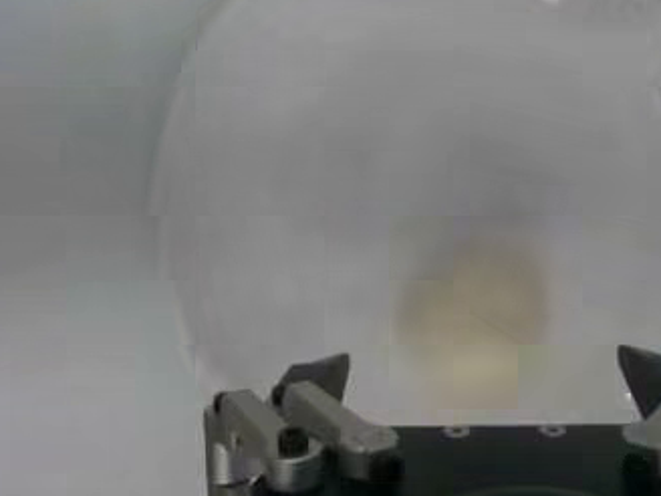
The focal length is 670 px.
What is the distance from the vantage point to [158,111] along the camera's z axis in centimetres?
33.9

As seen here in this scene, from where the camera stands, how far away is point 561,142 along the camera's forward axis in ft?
1.17

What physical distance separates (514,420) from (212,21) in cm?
26.0

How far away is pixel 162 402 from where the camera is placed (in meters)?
0.35

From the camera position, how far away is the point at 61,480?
13.70 inches

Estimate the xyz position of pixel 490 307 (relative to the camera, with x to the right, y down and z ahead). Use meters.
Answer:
(0.089, 0.033, 0.360)

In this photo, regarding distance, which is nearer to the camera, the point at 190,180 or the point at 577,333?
the point at 190,180

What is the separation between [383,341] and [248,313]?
0.07 meters

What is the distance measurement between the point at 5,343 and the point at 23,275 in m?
0.03

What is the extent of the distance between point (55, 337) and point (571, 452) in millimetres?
264

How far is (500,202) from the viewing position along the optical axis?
356 millimetres

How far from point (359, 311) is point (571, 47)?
0.19m

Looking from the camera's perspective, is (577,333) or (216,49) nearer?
(216,49)

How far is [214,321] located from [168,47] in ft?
0.44

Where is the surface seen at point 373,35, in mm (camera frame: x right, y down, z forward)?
(22, -108, 335)

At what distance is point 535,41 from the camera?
0.35 m

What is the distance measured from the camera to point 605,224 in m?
0.36

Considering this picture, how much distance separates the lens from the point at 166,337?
348 millimetres

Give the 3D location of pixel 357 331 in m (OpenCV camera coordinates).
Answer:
(0.015, 0.043, 0.352)

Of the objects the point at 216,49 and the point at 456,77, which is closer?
the point at 216,49

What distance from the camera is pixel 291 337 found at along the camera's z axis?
0.35 metres
